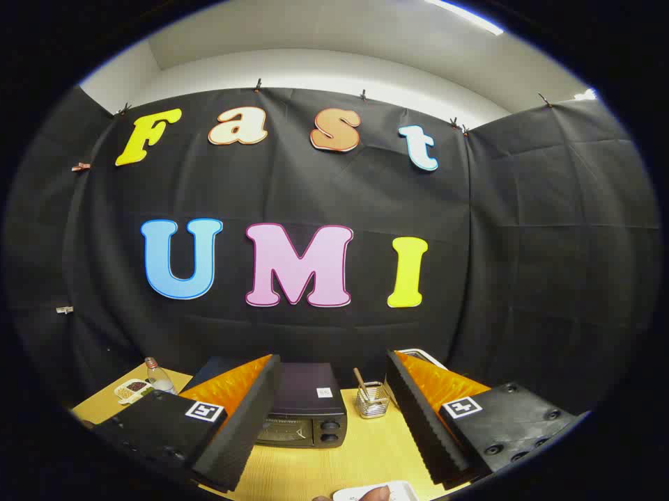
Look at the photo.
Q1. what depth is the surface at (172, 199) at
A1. Maybe 637 millimetres.

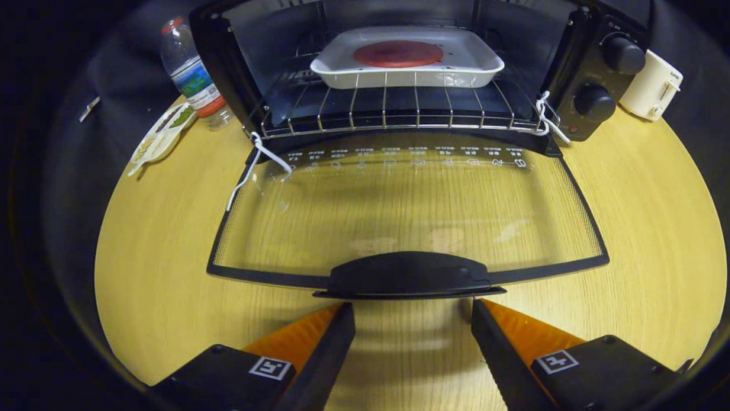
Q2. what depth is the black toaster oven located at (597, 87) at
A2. Maybe 107 millimetres.

